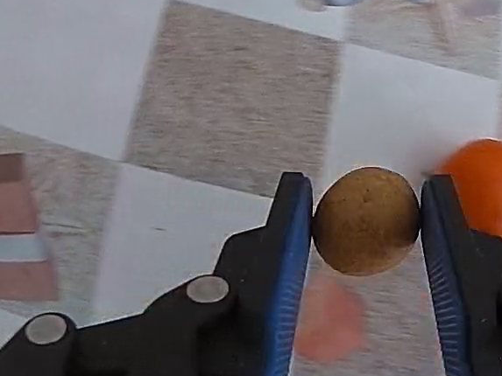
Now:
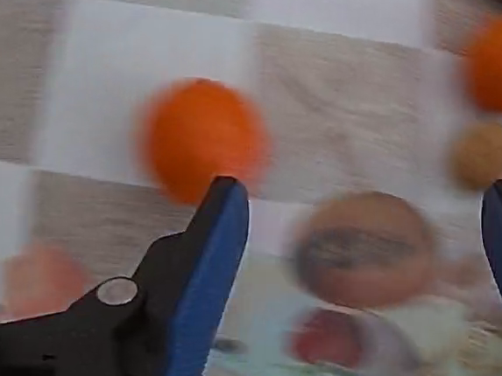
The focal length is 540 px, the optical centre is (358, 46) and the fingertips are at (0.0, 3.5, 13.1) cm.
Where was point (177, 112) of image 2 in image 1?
[480, 171]
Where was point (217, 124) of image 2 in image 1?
out of view
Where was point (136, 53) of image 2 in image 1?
[408, 105]
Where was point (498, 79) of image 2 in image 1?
out of view
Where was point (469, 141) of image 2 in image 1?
out of view
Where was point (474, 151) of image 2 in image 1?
out of view
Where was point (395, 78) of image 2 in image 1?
out of view
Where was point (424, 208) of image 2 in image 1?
out of view
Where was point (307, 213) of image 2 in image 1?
out of view
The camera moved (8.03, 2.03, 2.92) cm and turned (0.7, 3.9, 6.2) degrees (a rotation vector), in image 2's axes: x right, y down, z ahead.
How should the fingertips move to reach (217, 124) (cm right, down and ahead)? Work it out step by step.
Match in image 1: out of view, so can't triangulate
Depth ≈ 13.7 cm
Right of the camera = (x - centre x) * depth / focal length = (217 - 358) * 13.7 / 540 = -3.6 cm
Down from the camera = (y - centre y) * depth / focal length = (124 - 46) * 13.7 / 540 = 2.0 cm
From the fingertips = (right, down, depth) - fingertips = (-3.6, 2.0, 13.7) - (0.0, 3.5, 13.1) = (-3.6, -1.5, 0.6) cm
Between the fingers? maybe
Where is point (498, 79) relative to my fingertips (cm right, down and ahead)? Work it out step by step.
Match in image 1: out of view, so can't triangulate
Depth ≈ 17.9 cm
Right of the camera = (x - centre x) * depth / focal length = (498 - 358) * 17.9 / 540 = 4.6 cm
Down from the camera = (y - centre y) * depth / focal length = (79 - 46) * 17.9 / 540 = 1.1 cm
From the fingertips = (right, down, depth) - fingertips = (4.6, 1.1, 17.9) - (0.0, 3.5, 13.1) = (4.6, -2.4, 4.8) cm
Between the fingers? no
